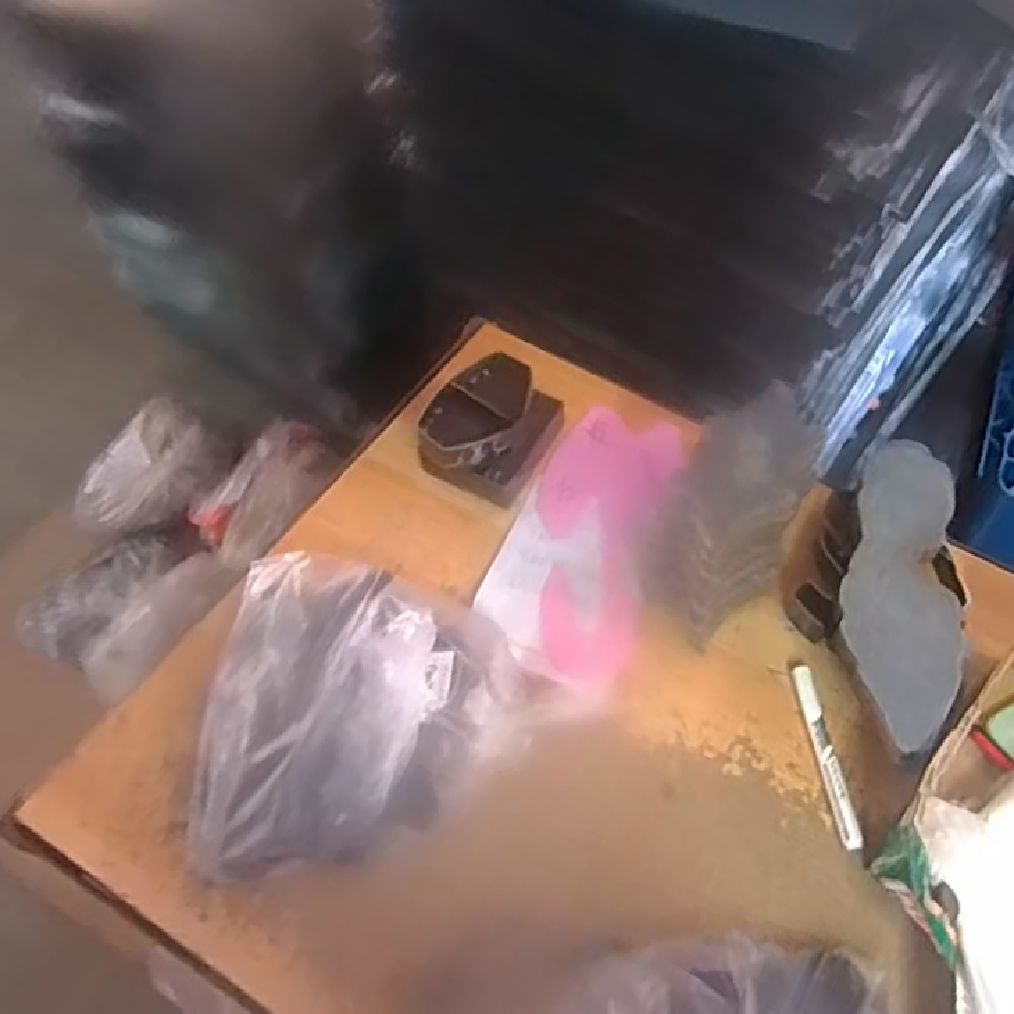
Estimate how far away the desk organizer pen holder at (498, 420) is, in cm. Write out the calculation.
Opposite edges: (525, 364), (450, 483)
Real span parallel to the image plane ≈ 13.2 cm
Span in the image = √((525 - 450)² + (483 - 364)²) = 141 px
Focal length ≈ 900 px
Distance from the camera = focal length × real span / span in the image = 900 × 13.2 / 141 = 84.3 cm
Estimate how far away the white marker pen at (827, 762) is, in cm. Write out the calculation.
Opposite edges: (797, 662), (858, 859)
Real span parallel to the image plane ≈ 16.2 cm
Span in the image = √((858 - 797)² + (859 - 662)²) = 206 px
Distance from the camera = focal length × real span / span in the image = 900 × 16.2 / 206 = 70.8 cm
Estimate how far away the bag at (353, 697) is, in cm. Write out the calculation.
Opposite edges: (203, 705), (510, 703)
Real span parallel to the image plane ≈ 22.7 cm
Span in the image = √((510 - 203)² + (705 - 703)²) = 307 px
Distance from the camera = focal length × real span / span in the image = 900 × 22.7 / 307 = 66.5 cm
